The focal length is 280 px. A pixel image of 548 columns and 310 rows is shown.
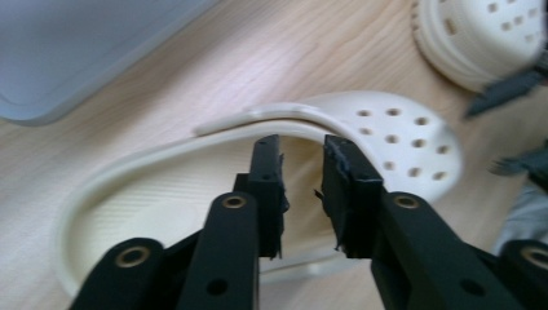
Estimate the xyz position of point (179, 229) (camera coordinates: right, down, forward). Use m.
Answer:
(-0.060, 0.048, 0.180)

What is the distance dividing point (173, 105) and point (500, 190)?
327 millimetres

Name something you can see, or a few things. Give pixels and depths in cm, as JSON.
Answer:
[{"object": "strap", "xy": [288, 111], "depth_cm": 14.2}]

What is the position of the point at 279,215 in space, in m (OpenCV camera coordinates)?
(0.002, 0.018, 0.081)

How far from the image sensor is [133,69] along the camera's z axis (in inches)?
8.02

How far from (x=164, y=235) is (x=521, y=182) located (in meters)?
0.357

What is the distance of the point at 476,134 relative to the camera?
294 mm

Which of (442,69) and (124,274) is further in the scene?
(442,69)

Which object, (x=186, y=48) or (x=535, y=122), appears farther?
(x=535, y=122)

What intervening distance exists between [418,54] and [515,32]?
78 mm

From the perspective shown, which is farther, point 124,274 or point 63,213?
point 63,213

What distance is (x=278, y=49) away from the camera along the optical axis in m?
0.244

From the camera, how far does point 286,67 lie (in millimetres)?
242

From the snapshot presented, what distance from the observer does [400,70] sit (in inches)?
11.08

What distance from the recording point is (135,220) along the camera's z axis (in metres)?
0.173

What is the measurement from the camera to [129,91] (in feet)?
0.654

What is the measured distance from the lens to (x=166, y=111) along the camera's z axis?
0.204m

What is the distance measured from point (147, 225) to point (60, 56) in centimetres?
12.8
